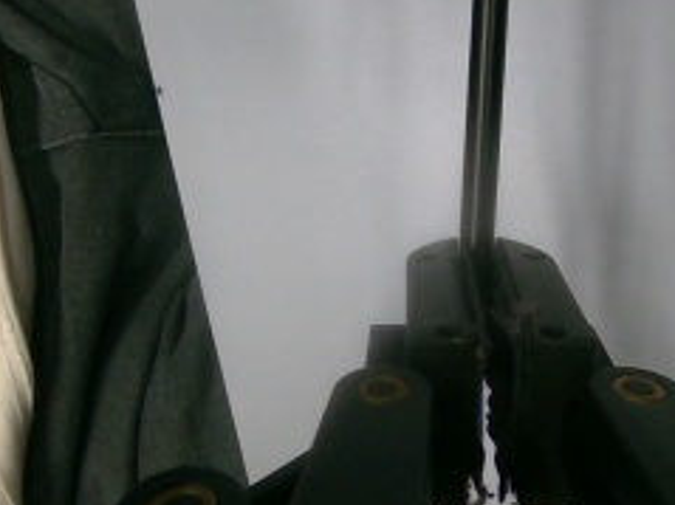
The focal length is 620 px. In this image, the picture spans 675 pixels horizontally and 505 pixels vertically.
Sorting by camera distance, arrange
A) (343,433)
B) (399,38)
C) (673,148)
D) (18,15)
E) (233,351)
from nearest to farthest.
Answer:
(343,433)
(673,148)
(399,38)
(233,351)
(18,15)

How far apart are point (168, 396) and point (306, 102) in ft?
0.47

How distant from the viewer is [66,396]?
0.894 ft

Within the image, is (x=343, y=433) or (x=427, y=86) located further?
(x=427, y=86)

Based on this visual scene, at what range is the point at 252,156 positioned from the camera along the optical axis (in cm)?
20.3

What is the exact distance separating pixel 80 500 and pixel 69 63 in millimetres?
190

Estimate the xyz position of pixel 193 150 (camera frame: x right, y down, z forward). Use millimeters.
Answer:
(-46, -33, 209)

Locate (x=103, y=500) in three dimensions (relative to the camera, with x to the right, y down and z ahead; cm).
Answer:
(-10.3, 11.1, 28.6)

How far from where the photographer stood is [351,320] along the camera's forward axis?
0.651ft

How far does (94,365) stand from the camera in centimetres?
27.8

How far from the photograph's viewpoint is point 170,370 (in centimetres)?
26.6

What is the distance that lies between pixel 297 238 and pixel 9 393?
143mm

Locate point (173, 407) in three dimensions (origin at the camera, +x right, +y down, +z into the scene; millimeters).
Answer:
(-67, 65, 266)

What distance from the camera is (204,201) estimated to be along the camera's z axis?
210mm

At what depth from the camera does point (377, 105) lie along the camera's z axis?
0.625 feet

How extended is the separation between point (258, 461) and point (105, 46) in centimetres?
18.3

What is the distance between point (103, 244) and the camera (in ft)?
0.88

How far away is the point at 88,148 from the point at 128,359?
9.0cm

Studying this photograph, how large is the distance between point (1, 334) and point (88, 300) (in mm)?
33

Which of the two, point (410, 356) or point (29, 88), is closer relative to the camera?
point (410, 356)

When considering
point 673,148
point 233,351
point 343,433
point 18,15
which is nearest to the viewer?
point 343,433

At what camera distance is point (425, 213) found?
0.19 meters

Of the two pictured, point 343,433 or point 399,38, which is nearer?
point 343,433
